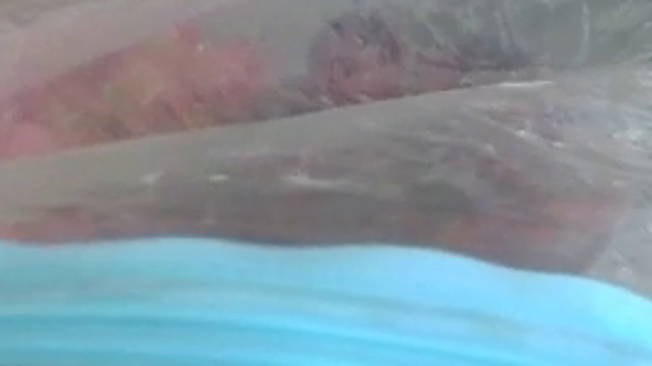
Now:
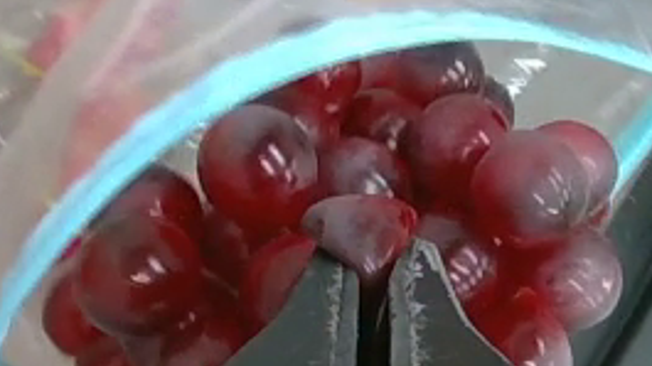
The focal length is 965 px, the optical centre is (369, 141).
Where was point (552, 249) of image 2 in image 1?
moved
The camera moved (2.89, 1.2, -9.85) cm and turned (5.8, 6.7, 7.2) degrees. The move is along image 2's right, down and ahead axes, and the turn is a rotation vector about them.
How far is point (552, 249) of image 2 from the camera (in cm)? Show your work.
Same point in image 1: it moved, so can't triangulate
Estimated depth ≈ 16.6 cm
